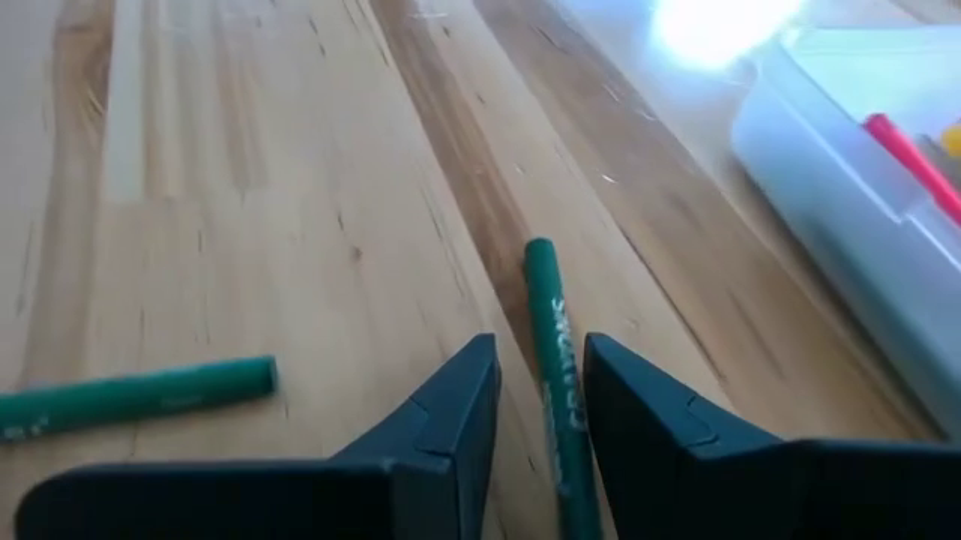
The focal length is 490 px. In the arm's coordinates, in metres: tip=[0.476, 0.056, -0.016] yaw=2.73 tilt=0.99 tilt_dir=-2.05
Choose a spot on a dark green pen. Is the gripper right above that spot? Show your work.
Dark green pen: pixel (548, 353)
Spot straight below the gripper: (534, 354)
Offset right in the picture ≈ 0.002 m
Offset up in the picture ≈ 0.000 m
Picture right, in the arm's axes = (cos(yaw), sin(yaw)) = (cos(2.73), sin(2.73)) = (-0.916, 0.400)
Picture up, in the arm's axes = (-sin(yaw), cos(yaw)) = (-0.400, -0.916)
Move = offset right · picture right + offset up · picture up = 0.002 · (-0.916, 0.400) + 0.000 · (-0.400, -0.916) = (-0.002, 0.001) m
Goal = tip + move = (0.476, 0.056) + (-0.002, 0.001) = (0.474, 0.057) m
Length of the move = √((-0.002)² + 0.001²) = 0.002 m
Lined up (within 0.02 m)? 0.002 < 0.02, so yes
